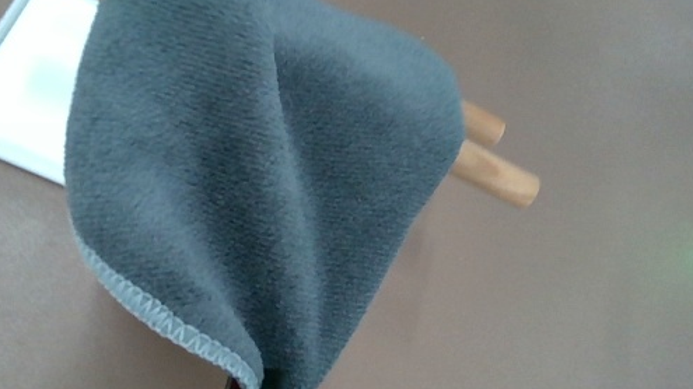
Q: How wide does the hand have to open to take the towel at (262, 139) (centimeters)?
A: about 10.1 centimeters
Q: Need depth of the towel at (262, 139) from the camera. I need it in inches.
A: about 5.3 inches
